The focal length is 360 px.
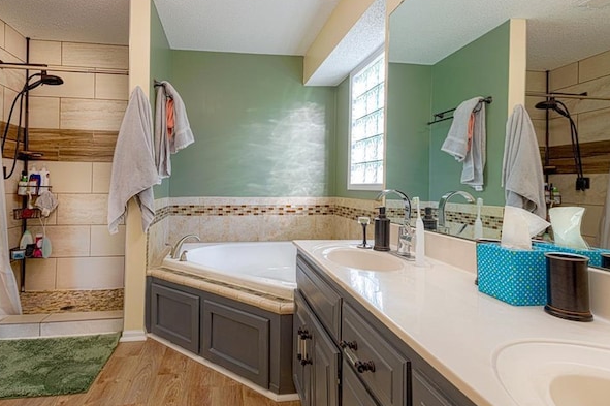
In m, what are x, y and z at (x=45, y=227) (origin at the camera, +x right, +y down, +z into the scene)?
(-2.29, 0.22, 3.12)

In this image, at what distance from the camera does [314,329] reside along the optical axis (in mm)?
1425

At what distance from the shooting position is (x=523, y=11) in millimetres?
1102

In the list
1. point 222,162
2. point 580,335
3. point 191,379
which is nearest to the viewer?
point 580,335

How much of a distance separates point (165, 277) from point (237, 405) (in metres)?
1.02

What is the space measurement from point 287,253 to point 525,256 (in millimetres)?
2557

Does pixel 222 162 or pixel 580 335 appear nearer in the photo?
pixel 580 335

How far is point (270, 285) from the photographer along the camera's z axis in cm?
203

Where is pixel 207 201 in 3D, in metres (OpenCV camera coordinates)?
(-0.94, -0.01, 3.45)

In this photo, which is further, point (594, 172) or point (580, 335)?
point (594, 172)

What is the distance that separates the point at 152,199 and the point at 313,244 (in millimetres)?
1300

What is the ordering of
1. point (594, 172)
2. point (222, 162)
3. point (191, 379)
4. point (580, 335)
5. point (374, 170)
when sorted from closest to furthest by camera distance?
point (580, 335) < point (594, 172) < point (191, 379) < point (374, 170) < point (222, 162)

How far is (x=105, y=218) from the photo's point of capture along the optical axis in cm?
323

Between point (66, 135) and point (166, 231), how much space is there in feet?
4.00

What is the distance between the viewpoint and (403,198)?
5.90 feet

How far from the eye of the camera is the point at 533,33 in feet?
3.53

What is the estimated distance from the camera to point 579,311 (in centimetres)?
79

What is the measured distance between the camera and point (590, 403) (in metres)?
0.58

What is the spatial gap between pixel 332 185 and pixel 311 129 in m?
0.61

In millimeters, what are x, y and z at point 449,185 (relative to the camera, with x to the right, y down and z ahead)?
(618, -75, 1545)

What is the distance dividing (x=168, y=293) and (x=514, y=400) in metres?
2.32

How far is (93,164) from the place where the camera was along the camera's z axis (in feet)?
10.5
